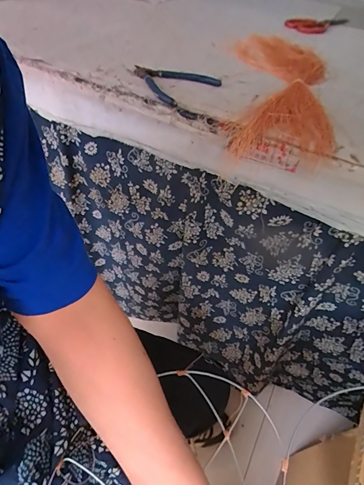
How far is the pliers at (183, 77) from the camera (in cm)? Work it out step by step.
Opposite edges: (134, 73), (221, 85)
Physical span across the view ≈ 14.2 cm
Apparent span = sqrt((221 - 134)^2 + (85 - 73)^2) = 88 px
Focal length ≈ 320 px
Distance from the camera = focal length * physical span / apparent span = 320 * 14.2 / 88 = 51.6 cm
